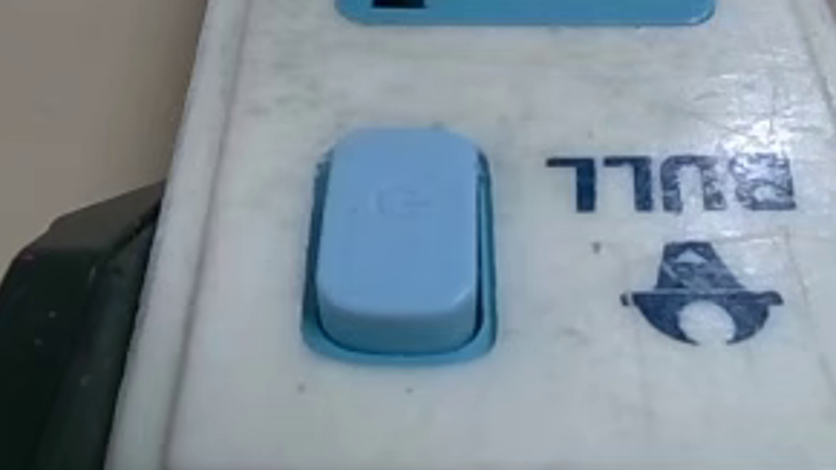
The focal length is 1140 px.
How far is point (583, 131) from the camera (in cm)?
8.9
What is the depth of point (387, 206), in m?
0.079
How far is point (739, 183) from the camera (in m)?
0.084
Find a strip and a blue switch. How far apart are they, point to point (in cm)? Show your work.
Strip: pixel (537, 4), depth ~ 10.1 cm
Blue switch: pixel (405, 249), depth ~ 7.6 cm
Difference in the image plane ~ 2.2 cm
Depth difference = 10.1 - 7.6 = 2.5 cm
Total distance = sqrt(difference in the image plane**2 + depth difference**2) = sqrt(2.2**2 + 2.5**2) = 3.3 cm
